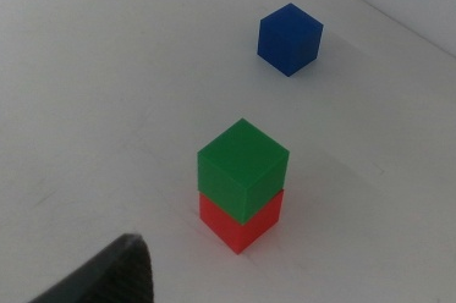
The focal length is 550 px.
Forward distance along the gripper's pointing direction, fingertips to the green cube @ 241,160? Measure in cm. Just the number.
28.1

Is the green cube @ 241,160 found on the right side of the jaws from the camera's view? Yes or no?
No.

